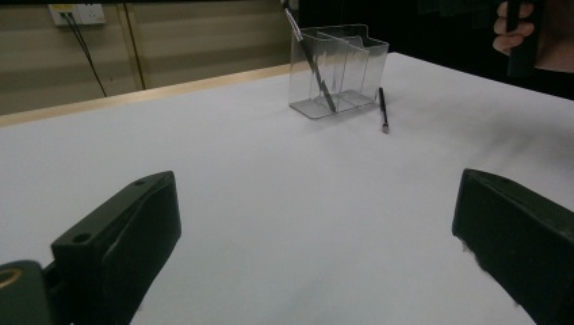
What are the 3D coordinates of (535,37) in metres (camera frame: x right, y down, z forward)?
(0.252, -0.128, 0.296)

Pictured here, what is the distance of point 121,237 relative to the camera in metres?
0.062

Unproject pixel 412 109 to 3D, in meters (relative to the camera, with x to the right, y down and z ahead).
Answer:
(0.184, -0.080, 0.433)

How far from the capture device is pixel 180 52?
1.441 meters

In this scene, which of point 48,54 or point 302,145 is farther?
point 48,54

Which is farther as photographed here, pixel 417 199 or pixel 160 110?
pixel 160 110

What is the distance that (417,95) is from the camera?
479 mm

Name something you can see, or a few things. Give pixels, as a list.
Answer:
- clear organizer (339, 69)

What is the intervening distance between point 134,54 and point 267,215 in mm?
1386

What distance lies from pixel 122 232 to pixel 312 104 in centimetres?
33.5

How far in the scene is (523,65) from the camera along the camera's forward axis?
1.041ft

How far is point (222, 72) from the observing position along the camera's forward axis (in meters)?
1.632

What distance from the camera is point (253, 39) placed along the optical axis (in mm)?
1661

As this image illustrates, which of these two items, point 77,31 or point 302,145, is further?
point 77,31

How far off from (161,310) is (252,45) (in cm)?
168.2

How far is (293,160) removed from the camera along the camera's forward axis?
306mm

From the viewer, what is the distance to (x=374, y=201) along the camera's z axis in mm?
261

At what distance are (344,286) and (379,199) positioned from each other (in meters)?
0.098
